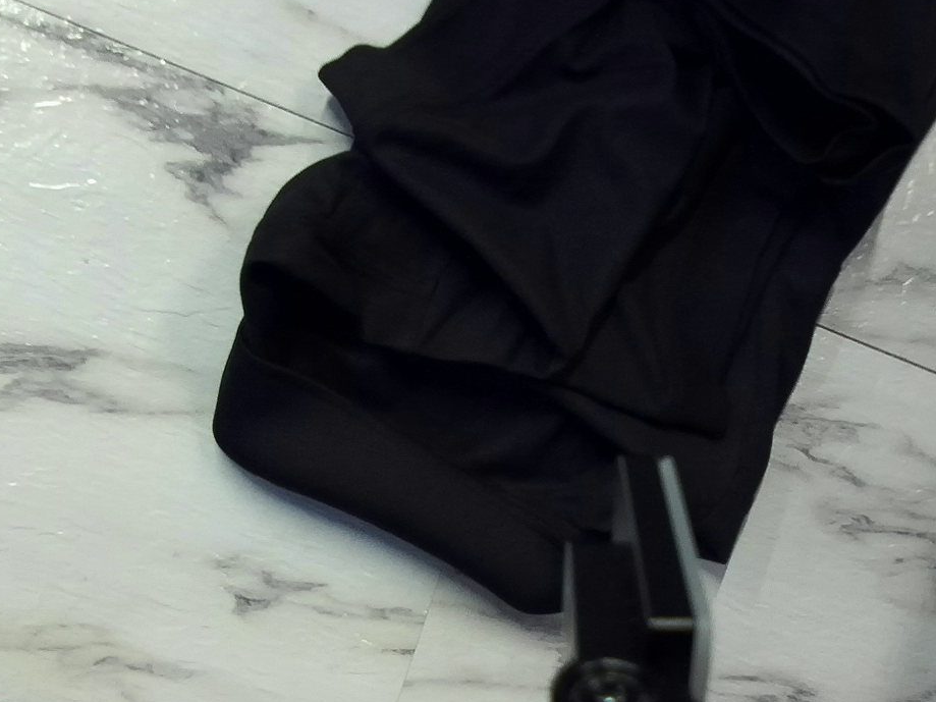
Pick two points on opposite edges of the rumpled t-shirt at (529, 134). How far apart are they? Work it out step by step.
True span ≈ 23.4 cm
Endpoints: (361, 47), (829, 290)
Apparent span = √((829 − 361)² + (290 − 47)²) = 527 px
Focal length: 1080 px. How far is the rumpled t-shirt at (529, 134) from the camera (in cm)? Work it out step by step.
Distance = focal length × true span ÷ apparent span = 1080 × 23.4 ÷ 527 = 48.0 cm
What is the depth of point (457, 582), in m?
0.49
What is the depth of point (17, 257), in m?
0.43
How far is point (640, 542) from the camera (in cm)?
12.0
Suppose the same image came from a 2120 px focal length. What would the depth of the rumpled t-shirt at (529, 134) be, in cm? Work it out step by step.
Distance = focal length × true span ÷ apparent span = 2120 × 23.4 ÷ 527 = 94.1 cm
